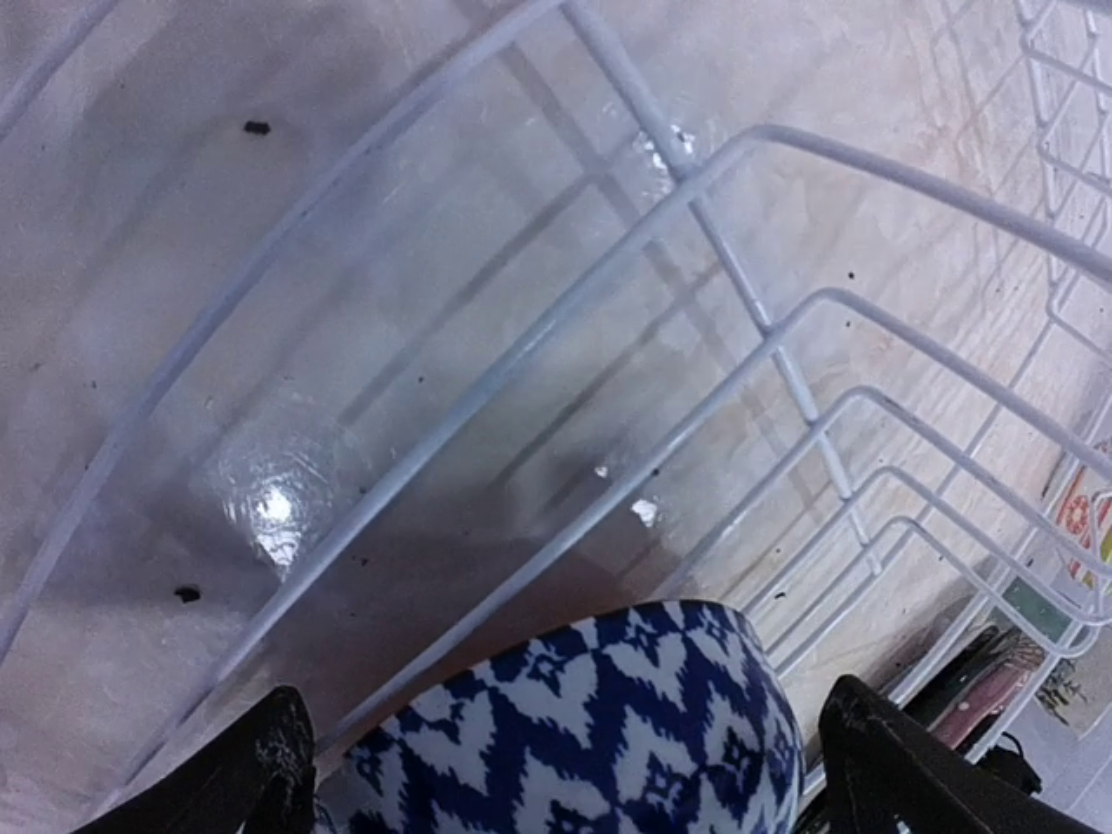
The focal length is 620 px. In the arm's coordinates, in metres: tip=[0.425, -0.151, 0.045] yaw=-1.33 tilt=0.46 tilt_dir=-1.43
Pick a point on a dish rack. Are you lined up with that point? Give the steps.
Dish rack: pixel (692, 183)
Spot straight below the gripper: (565, 721)
Gap right in the picture ≈ 0.046 m
Gap up in the picture ≈ 0.076 m
Picture right, in the arm's axes = (cos(yaw), sin(yaw)) = (cos(-1.33), sin(-1.33)) = (0.238, -0.971)
Picture up, in the arm's axes = (-sin(yaw), cos(yaw)) = (0.971, 0.238)
Move = gap right · picture right + gap up · picture up = 0.046 · (0.238, -0.971) + 0.076 · (0.971, 0.238) = (0.085, -0.027) m
New position = tip + move = (0.425, -0.151) + (0.085, -0.027) = (0.510, -0.178) m
Distance to move = √(0.085² + (-0.027)²) = 0.089 m
Lined up (within 0.02 m)? 0.089 ≥ 0.02, so no
